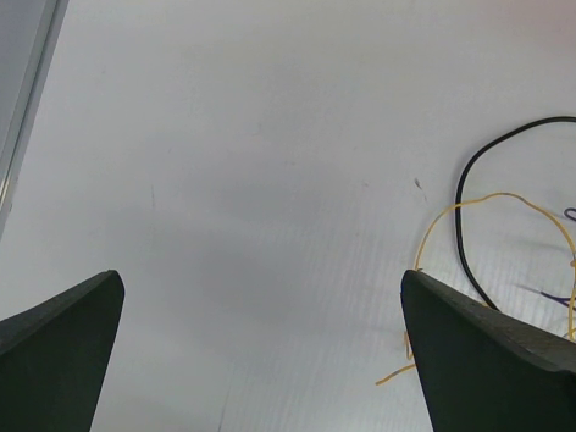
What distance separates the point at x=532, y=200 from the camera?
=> 30.9 cm
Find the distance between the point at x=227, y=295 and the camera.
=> 33.3 cm
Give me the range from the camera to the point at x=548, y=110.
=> 31.4 cm
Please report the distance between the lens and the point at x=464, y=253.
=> 31.2 cm
